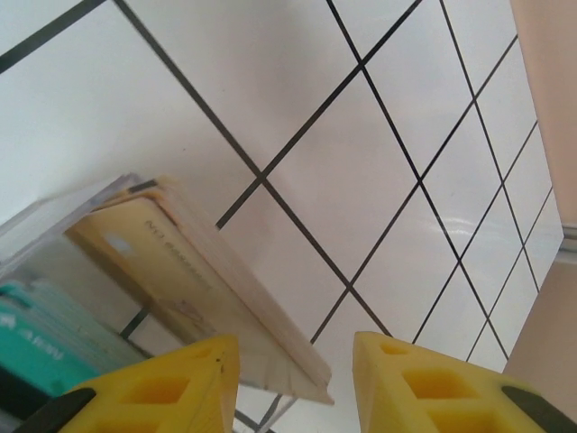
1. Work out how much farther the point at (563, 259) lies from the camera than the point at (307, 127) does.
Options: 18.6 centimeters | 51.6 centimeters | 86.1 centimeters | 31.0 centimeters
31.0 centimeters
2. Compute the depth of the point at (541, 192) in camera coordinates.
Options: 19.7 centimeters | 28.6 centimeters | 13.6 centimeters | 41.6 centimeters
41.6 centimeters
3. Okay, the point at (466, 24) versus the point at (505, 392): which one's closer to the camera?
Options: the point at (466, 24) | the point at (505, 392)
the point at (505, 392)
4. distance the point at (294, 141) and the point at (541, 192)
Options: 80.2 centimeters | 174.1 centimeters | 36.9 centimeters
36.9 centimeters
